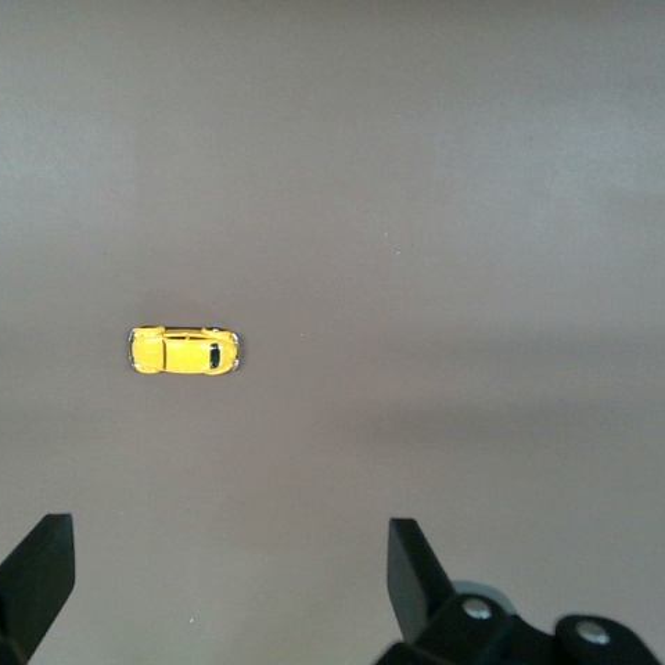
I need to move sideways to line up with the yellow beetle car seen at (158, 347), and the move is 9.6 centimeters to the left.
